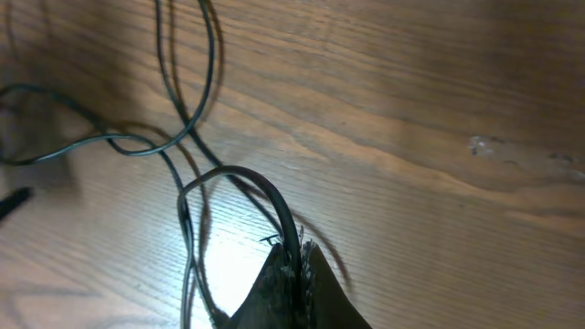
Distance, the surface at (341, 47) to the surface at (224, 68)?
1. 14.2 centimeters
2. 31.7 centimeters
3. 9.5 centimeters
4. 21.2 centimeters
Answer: 3.
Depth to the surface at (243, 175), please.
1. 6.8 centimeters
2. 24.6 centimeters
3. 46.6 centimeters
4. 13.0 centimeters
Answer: 2.
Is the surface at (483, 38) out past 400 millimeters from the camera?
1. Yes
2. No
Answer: 2.
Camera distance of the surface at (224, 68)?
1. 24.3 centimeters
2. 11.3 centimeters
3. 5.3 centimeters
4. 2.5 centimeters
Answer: 1.
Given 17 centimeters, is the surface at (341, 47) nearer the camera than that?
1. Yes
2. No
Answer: 2.
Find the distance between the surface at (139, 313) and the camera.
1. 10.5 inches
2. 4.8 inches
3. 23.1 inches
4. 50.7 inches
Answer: 1.
